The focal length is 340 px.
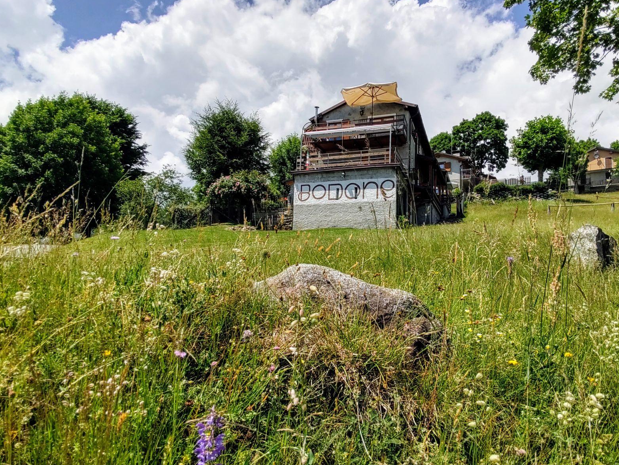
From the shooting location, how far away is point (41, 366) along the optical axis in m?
1.68

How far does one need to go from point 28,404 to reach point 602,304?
395cm

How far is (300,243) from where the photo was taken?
3837mm

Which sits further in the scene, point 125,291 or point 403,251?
point 403,251

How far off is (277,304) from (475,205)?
1590 inches

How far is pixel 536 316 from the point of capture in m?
2.52

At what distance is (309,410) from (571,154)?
235cm

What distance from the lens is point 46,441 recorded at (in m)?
1.33

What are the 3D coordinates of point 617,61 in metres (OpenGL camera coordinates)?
(7.51, 4.16, -7.99)

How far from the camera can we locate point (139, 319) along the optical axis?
1.88 m

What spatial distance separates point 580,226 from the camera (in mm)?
6107

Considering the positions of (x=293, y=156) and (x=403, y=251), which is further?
(x=293, y=156)

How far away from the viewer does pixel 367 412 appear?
1.72m

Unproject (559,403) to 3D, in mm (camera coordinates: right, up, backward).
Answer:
(1226, -839, -1525)

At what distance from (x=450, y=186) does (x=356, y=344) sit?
44337 mm

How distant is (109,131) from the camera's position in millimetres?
36217

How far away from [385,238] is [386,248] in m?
0.53

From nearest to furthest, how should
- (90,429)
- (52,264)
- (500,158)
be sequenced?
(90,429)
(52,264)
(500,158)

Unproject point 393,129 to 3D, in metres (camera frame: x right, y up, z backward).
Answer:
(6.17, 7.33, -24.77)

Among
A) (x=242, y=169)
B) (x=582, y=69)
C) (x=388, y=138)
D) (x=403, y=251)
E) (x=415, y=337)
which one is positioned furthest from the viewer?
(x=242, y=169)

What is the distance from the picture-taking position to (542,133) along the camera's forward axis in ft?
149

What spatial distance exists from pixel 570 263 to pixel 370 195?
20.0 m

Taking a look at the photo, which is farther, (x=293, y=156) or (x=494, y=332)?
(x=293, y=156)
